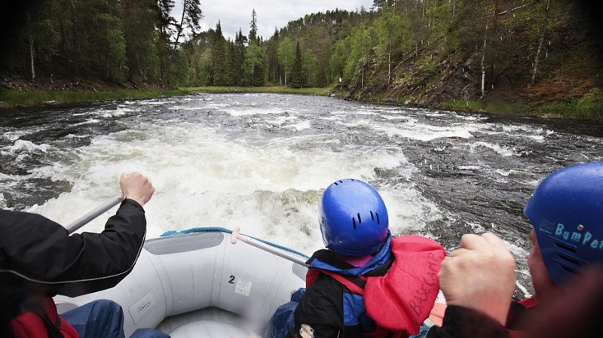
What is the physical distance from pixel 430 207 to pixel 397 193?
27.3 inches

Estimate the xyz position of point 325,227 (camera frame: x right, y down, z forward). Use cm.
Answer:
(13, 31, 160)

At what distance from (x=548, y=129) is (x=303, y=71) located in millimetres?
57677

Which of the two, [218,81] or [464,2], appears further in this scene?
[218,81]

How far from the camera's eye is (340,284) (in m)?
1.46

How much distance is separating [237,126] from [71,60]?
19.6 metres

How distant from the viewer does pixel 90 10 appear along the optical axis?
2389 centimetres

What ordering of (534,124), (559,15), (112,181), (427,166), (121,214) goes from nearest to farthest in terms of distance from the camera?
1. (121,214)
2. (112,181)
3. (427,166)
4. (534,124)
5. (559,15)

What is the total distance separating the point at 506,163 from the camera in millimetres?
8039

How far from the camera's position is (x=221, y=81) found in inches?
2682

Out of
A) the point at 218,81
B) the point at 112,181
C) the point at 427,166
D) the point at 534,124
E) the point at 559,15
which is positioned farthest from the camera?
the point at 218,81

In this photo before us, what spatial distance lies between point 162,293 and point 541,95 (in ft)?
72.4

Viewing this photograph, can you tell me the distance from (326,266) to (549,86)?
22.5 metres

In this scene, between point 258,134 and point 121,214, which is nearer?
point 121,214

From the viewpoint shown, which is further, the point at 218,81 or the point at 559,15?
the point at 218,81

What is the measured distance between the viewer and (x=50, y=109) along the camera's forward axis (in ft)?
52.4

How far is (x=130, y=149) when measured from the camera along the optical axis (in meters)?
8.49

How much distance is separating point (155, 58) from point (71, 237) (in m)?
39.6

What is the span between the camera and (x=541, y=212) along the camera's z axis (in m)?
0.85

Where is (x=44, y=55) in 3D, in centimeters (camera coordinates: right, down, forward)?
(-1794, -793, 2130)

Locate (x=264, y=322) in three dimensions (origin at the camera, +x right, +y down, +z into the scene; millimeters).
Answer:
(-339, 1397, 2777)

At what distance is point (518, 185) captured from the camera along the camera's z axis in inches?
255

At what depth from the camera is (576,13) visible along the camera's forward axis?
1574 centimetres
